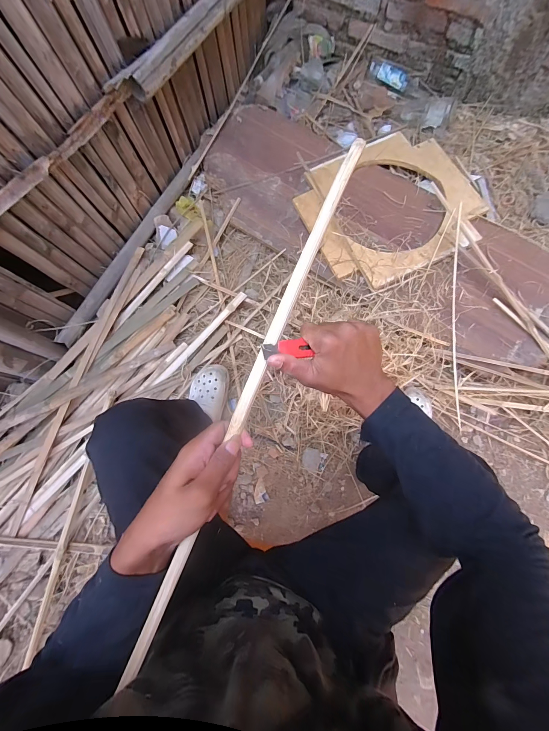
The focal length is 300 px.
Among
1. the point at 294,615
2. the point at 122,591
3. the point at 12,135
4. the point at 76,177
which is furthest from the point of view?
the point at 76,177

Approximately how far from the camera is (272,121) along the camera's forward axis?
0.999 meters

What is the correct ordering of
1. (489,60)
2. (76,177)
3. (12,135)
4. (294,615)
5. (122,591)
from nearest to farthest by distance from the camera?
(122,591) < (294,615) < (12,135) < (76,177) < (489,60)

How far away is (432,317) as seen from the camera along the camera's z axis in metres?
0.806

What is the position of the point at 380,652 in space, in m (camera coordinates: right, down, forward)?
(0.151, 0.410, 0.430)

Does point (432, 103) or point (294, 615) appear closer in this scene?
point (294, 615)

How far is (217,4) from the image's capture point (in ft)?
2.532

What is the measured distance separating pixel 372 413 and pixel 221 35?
1217 millimetres

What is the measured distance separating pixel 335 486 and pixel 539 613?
555 millimetres

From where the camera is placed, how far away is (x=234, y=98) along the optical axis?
1018 mm

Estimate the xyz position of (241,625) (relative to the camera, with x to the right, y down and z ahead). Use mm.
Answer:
(-42, 331, 383)

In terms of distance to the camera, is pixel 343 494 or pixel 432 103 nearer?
pixel 343 494

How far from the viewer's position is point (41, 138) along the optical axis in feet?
2.045

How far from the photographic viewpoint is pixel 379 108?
3.413 ft

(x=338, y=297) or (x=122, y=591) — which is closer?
(x=122, y=591)

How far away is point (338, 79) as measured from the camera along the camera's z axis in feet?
3.406

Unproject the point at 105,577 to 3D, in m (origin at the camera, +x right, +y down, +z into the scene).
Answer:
(-0.157, 0.196, 0.279)

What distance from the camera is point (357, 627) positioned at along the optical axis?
0.416 meters

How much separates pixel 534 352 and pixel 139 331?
1.043 meters

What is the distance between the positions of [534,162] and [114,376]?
4.568 ft

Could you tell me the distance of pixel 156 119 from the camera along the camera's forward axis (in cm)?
83.8

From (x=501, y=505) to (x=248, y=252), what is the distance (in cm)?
85.9

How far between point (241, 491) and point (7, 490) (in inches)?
23.09
